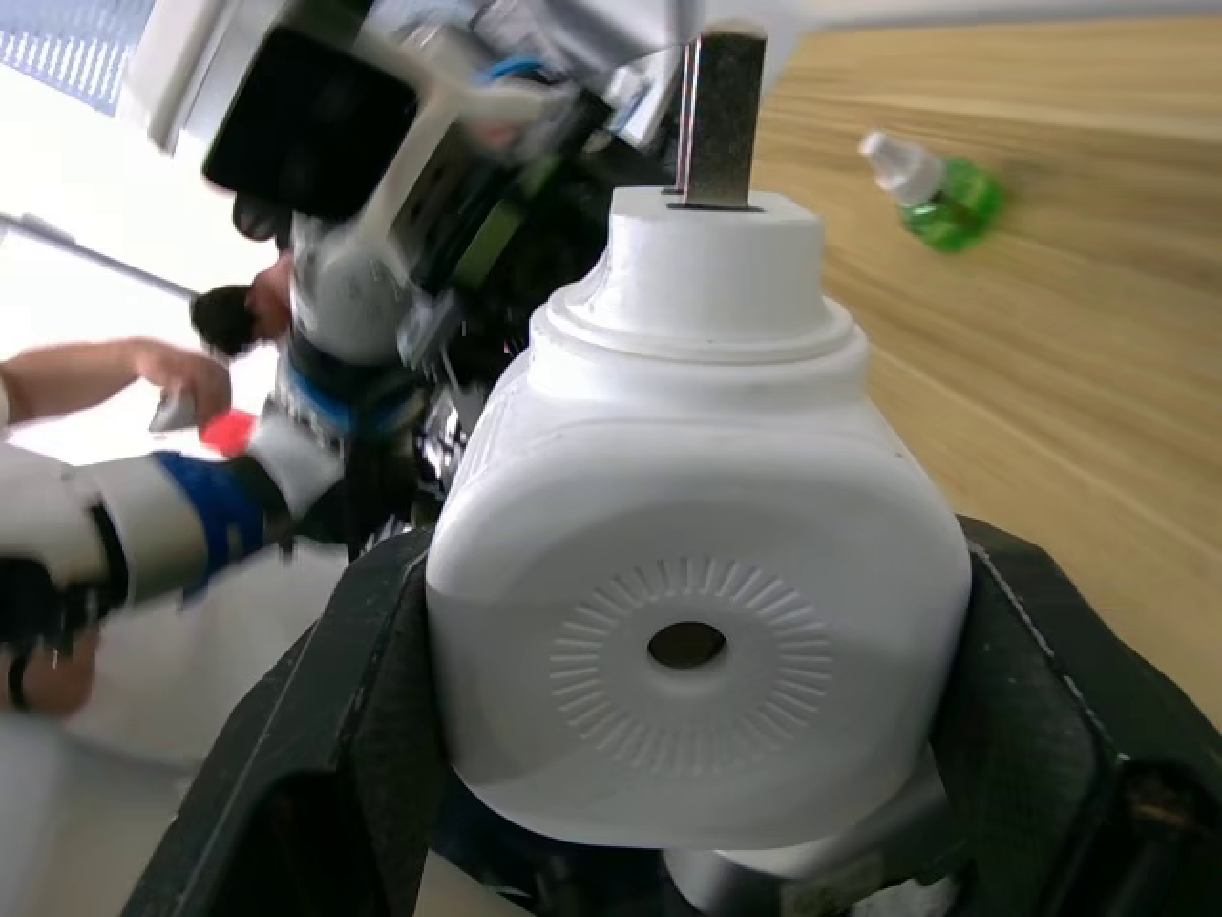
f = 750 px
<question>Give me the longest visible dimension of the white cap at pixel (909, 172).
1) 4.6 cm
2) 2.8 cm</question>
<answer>1) 4.6 cm</answer>
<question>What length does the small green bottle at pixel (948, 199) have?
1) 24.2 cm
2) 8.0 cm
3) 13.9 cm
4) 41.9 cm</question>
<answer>2) 8.0 cm</answer>
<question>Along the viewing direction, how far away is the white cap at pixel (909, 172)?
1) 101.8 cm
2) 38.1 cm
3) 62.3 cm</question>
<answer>2) 38.1 cm</answer>
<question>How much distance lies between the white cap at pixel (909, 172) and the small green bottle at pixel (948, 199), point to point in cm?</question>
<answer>2.6 cm</answer>
